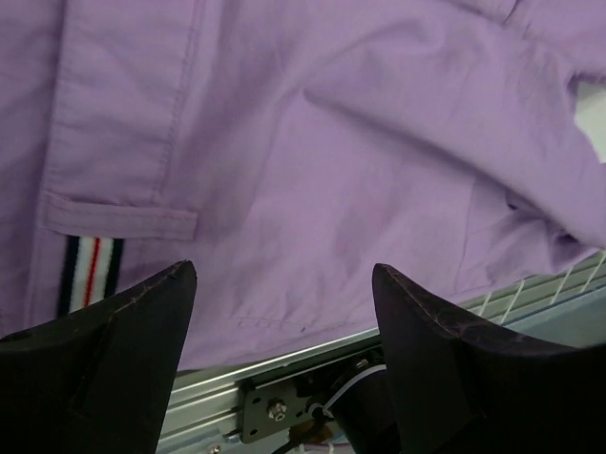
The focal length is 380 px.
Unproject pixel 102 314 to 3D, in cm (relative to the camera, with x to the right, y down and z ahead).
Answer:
(-4.9, 2.2, 9.1)

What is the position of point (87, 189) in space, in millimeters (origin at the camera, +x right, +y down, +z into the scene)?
(-86, -15, 146)

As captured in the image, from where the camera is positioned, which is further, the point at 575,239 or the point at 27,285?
the point at 575,239

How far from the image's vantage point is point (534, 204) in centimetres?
28.4

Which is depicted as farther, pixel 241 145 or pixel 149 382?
pixel 241 145

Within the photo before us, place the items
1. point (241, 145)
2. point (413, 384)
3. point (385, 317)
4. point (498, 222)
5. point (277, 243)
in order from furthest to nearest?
point (498, 222), point (277, 243), point (241, 145), point (385, 317), point (413, 384)

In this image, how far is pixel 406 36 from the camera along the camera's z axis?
0.183 metres

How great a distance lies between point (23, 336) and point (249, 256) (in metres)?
0.127

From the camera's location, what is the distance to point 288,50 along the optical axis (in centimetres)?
15.9

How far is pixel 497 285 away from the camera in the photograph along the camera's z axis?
1.165ft

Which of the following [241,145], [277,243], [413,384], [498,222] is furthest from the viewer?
[498,222]

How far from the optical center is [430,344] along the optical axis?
0.086 meters

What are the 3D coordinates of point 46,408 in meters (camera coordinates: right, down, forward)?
(-0.044, 0.031, 0.062)

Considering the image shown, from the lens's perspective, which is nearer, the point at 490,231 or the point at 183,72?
the point at 183,72

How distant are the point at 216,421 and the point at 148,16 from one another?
0.852ft

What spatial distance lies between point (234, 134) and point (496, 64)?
0.162 meters

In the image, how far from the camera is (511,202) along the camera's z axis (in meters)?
0.294

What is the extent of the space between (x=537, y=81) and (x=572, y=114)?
0.053 metres

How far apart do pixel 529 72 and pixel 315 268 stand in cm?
17.9

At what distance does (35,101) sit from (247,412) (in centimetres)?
23.9

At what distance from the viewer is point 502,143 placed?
0.244 metres

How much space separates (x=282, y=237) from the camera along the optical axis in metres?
0.206

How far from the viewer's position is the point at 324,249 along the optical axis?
23.0 centimetres
